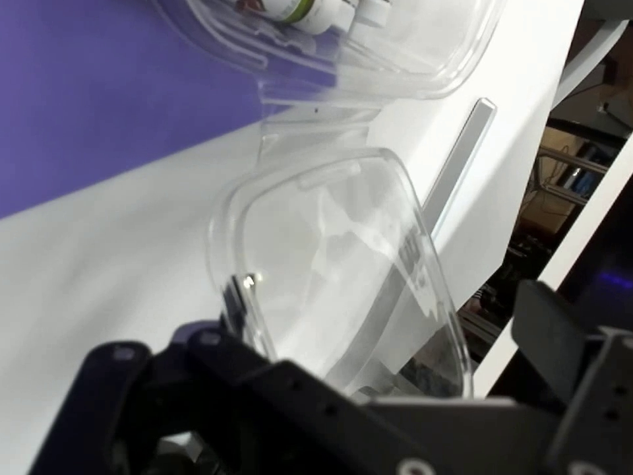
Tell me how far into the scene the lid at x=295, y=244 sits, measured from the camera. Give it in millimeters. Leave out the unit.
304

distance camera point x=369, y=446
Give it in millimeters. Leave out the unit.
74

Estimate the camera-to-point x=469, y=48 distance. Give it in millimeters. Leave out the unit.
355

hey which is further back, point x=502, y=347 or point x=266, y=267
point x=502, y=347

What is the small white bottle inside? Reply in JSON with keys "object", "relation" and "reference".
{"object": "small white bottle", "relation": "in", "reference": "clear plastic container"}

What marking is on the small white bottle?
A label with a green band

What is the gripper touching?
The gripper appears to be touching the edge of a clear plastic lid.

